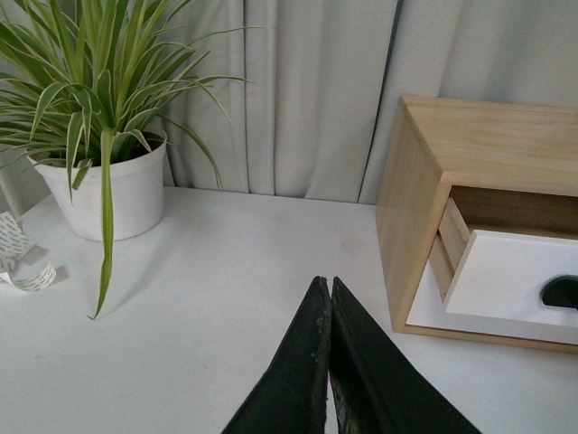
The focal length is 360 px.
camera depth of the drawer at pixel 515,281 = 265mm
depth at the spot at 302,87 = 570mm
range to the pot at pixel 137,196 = 514mm
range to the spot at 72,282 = 466mm
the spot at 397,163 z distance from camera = 497mm
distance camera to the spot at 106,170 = 396mm
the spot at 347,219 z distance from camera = 629mm
